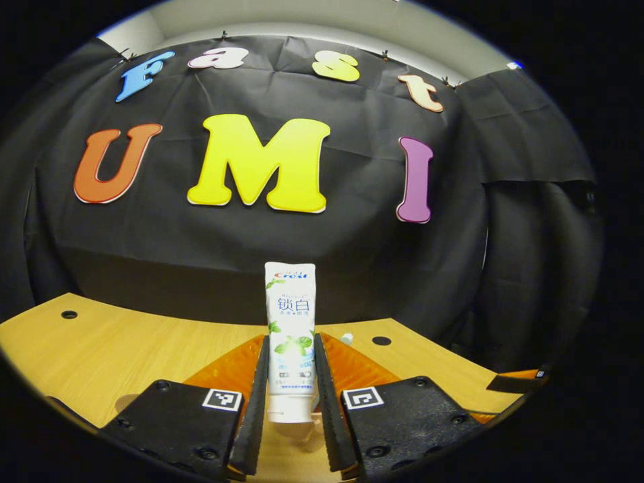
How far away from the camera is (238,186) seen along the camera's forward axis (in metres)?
0.454

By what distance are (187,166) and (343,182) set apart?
1.310 ft

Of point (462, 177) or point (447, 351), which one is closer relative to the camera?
point (447, 351)

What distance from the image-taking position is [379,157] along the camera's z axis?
0.574m

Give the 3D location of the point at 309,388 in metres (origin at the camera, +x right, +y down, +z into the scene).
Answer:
(-0.004, 0.099, 0.100)

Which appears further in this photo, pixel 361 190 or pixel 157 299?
pixel 361 190

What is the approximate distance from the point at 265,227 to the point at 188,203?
19.4cm

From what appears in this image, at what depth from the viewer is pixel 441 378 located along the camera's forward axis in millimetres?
297

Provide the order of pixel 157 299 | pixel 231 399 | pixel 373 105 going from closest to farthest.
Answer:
1. pixel 231 399
2. pixel 157 299
3. pixel 373 105

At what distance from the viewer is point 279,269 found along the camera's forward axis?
0.463 feet

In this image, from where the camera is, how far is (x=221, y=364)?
0.285ft

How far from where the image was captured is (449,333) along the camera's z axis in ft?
2.028

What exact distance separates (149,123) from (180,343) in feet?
2.115

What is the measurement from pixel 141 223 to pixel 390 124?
2.568 feet

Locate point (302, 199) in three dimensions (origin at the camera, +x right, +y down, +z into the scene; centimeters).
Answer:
(-4.6, -11.6, 51.0)

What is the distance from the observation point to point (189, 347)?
317 millimetres

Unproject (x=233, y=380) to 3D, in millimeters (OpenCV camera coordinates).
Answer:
(-39, 74, 74)

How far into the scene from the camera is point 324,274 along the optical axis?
533 mm

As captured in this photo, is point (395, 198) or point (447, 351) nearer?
point (447, 351)

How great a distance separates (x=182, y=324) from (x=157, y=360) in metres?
0.171

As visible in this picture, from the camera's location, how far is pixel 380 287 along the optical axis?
23.28 inches

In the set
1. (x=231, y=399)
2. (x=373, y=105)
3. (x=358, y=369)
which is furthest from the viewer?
(x=373, y=105)

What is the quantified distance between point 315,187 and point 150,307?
1.811 ft
